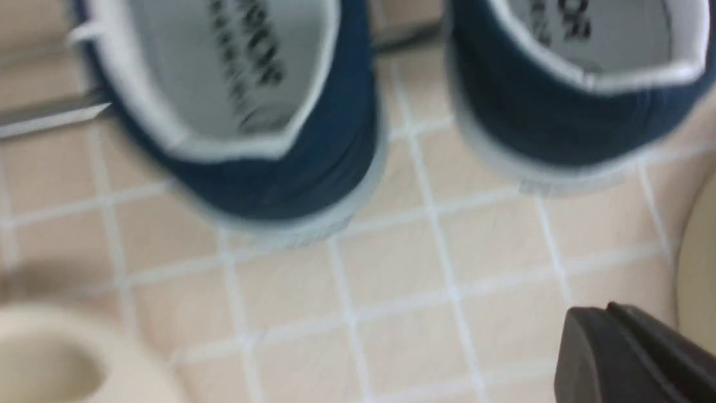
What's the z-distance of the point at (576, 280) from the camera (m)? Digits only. 0.26
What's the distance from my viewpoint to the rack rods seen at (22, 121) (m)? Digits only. 0.29
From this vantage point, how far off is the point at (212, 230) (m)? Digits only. 0.27
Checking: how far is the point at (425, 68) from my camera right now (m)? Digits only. 0.28
